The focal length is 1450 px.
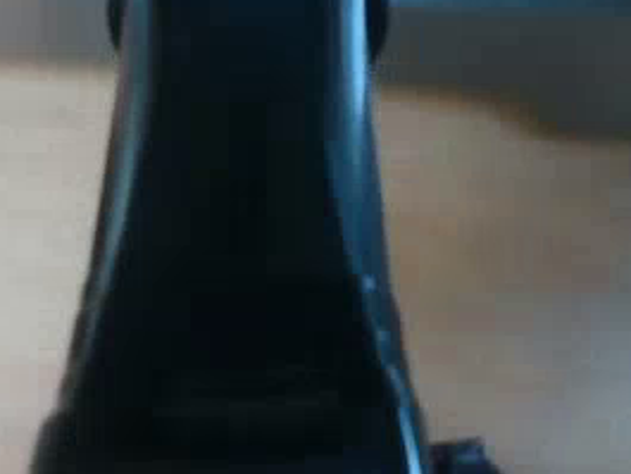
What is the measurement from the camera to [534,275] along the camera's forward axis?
0.28 meters

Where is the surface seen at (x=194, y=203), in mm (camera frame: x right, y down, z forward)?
(-9, -2, 107)

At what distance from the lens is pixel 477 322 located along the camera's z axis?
27.9 centimetres

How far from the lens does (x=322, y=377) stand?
3.80 inches

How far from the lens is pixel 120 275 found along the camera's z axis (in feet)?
0.34

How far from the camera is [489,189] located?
0.28 metres

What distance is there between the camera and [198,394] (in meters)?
0.10

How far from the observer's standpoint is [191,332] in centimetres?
9.9

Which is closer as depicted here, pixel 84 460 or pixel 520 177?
pixel 84 460

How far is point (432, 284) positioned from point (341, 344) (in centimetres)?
18.2

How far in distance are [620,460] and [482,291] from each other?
0.04 m

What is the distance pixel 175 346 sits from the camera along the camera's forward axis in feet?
0.32

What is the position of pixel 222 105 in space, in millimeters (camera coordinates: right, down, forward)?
(-7, -10, 114)

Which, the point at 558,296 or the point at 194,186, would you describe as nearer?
the point at 194,186

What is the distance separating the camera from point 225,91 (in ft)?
0.38

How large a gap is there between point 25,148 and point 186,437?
19.4 centimetres

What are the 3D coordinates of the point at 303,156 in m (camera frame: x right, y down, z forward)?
(-0.001, -0.006, 0.111)

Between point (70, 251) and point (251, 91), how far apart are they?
0.543 ft

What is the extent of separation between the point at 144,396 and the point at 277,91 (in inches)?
1.22
